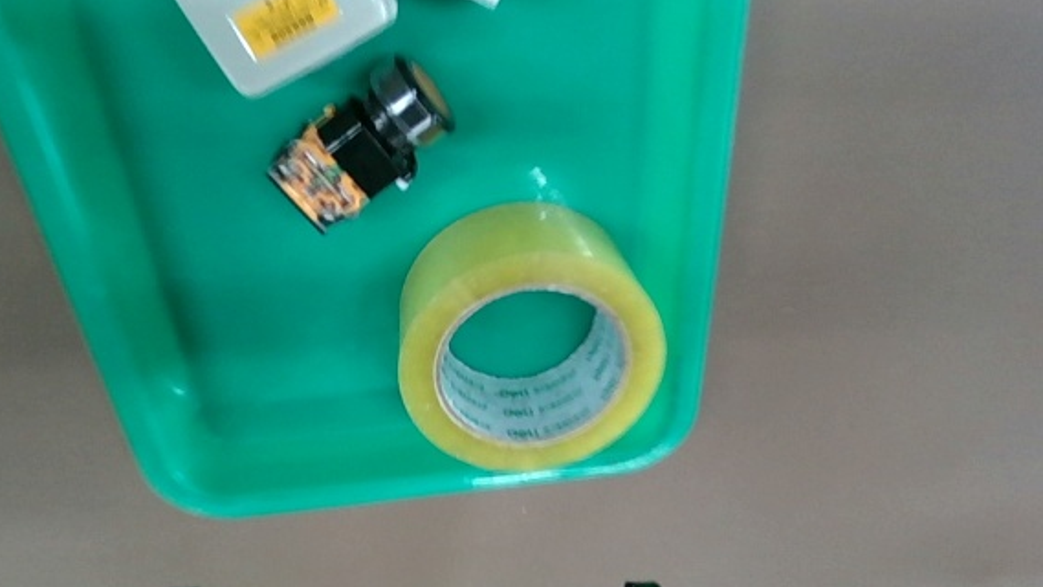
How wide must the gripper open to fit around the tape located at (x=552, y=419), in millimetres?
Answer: 105 mm
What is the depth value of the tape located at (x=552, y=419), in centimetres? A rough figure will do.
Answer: 32 cm
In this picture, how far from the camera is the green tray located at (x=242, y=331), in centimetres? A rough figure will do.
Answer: 32 cm
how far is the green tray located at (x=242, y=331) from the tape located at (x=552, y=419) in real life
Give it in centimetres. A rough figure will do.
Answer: 15 cm
